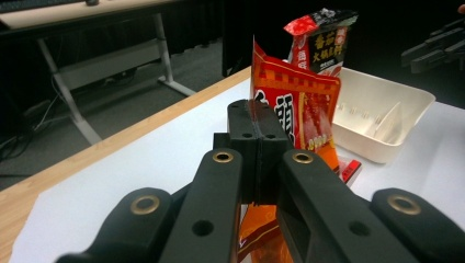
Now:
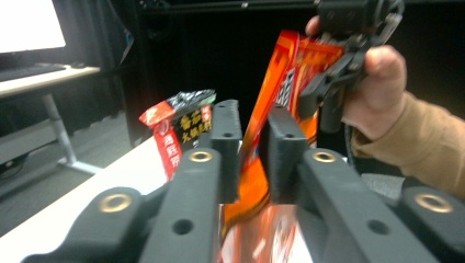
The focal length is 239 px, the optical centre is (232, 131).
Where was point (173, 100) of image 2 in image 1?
[316, 15]
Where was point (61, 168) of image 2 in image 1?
[161, 84]
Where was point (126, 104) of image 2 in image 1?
[224, 32]
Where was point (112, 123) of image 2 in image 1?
[202, 52]
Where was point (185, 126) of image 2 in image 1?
[319, 46]
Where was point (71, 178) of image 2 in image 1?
[168, 94]
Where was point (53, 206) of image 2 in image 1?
[184, 102]
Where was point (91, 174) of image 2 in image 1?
[184, 95]
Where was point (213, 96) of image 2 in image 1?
[354, 19]
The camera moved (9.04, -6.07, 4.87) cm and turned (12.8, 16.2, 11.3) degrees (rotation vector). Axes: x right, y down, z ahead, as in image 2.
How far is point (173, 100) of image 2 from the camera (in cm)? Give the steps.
Same point in image 1: (316, 15)
Lens distortion: small
Without the rotation = (316, 15) rotated by (-12.8, -16.2, -11.3) degrees = (226, 73)
Disparity in x = 226 - 173 = 53 px
Pixels from centre = 226 - 232 = -6 px
Depth = (focal length * move right - pixels from centre * move ahead) / disparity = (239 * 9.04 - (-6) * 4.87) / 53 = (2160.56 - (-29.22)) / 53 = 2189.78 / 53 = 41.3 cm
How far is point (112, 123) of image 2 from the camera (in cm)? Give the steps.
Same point in image 1: (202, 52)
Lens distortion: small
Without the rotation = (202, 52) rotated by (-12.8, -16.2, -11.3) degrees = (121, 118)
Disparity in x = 121 - 112 = 9 px, too small to triangulate
Estimated depth ~ 255.6 cm
